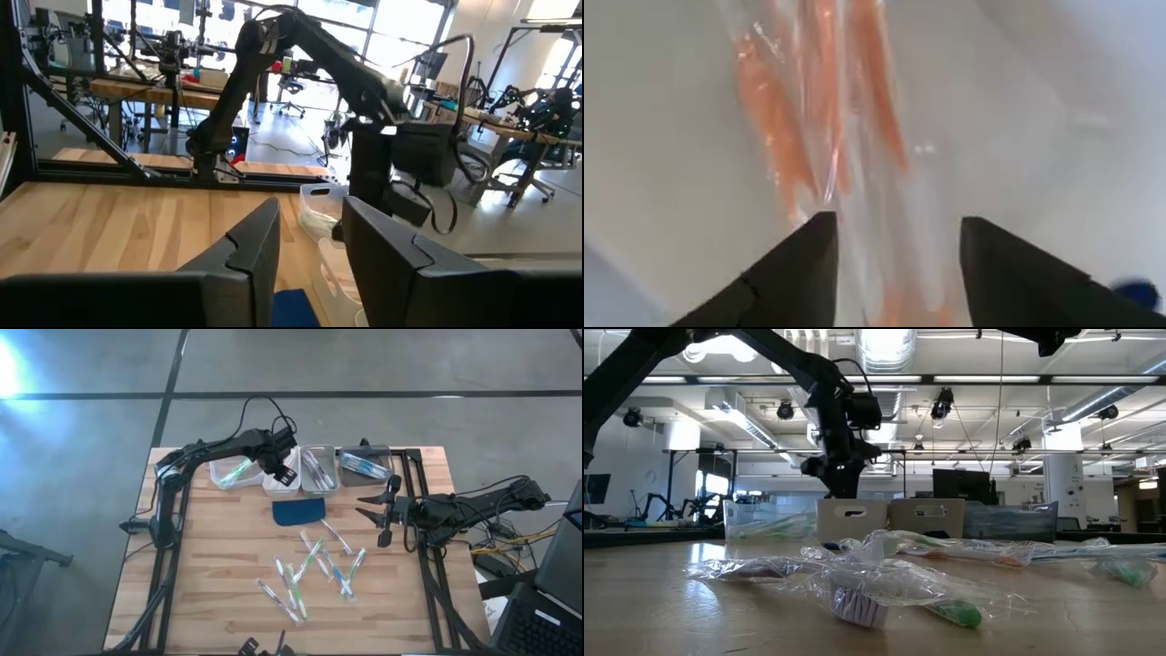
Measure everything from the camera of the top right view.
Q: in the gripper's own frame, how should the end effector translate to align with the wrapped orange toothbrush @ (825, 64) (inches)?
0.8 left, 0.9 up

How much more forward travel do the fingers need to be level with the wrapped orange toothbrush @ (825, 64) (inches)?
2.7

